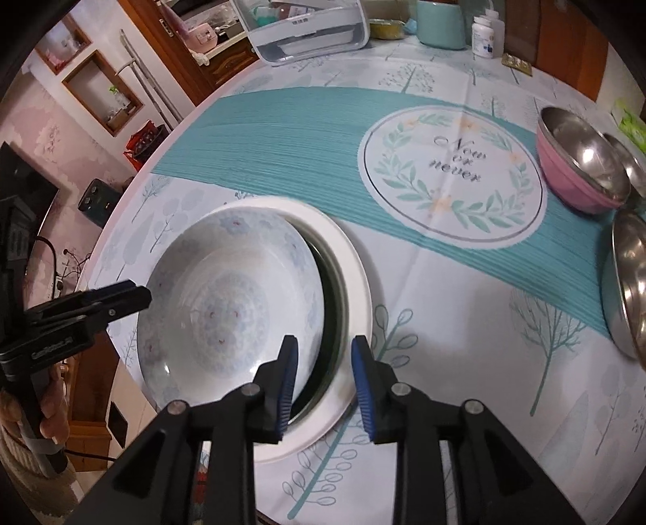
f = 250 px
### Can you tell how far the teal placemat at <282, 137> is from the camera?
271 mm

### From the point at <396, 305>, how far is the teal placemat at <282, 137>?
244 mm

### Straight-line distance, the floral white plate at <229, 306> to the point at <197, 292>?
41 mm

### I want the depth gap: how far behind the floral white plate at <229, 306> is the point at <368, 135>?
49 mm

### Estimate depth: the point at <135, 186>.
365 mm

